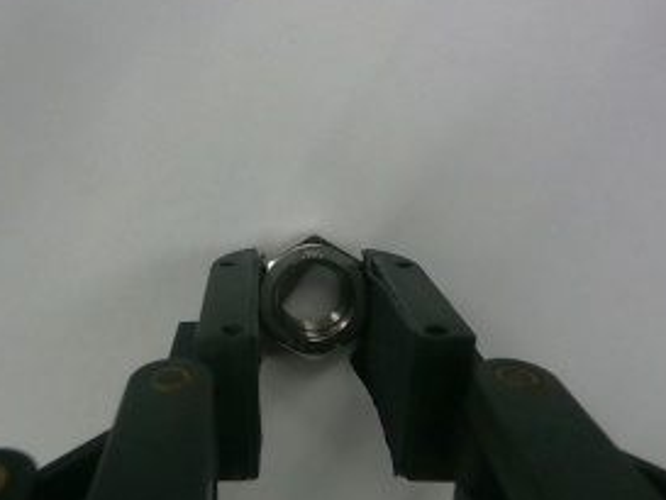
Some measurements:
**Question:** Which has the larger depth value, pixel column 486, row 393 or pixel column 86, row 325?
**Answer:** Probably pixel column 86, row 325.

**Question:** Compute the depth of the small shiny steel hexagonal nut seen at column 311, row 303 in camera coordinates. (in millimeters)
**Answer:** The depth is 101 millimetres.

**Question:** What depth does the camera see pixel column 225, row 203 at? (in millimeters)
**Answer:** Close to 107 millimetres.

